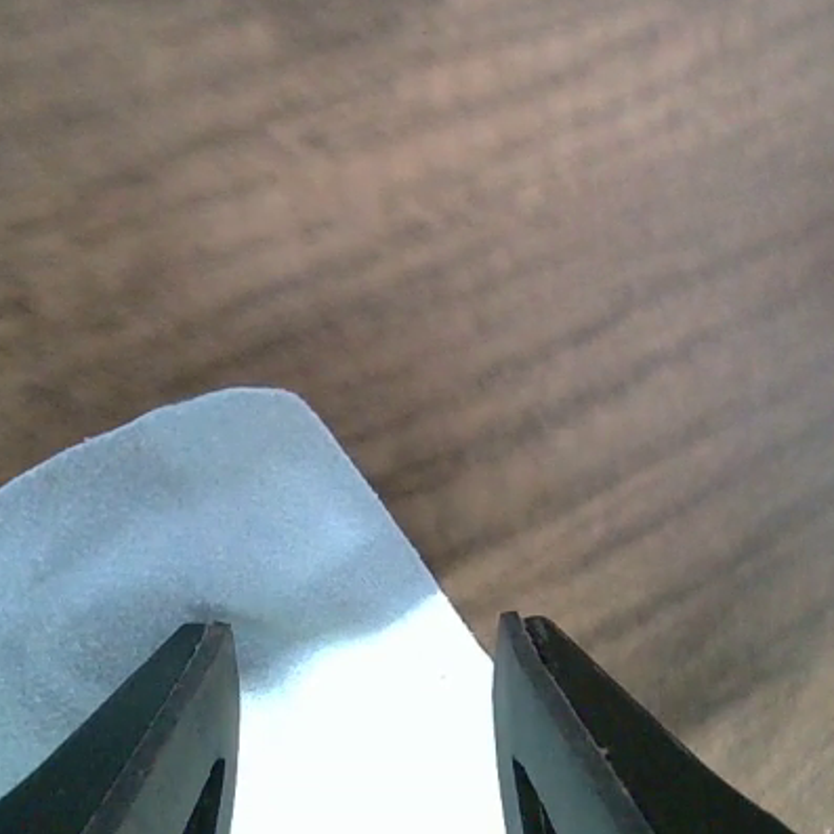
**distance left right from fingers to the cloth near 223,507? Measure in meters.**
left: 0.016

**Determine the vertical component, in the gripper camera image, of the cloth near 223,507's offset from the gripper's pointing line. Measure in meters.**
up: 0.017

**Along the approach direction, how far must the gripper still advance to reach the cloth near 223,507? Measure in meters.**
0.007

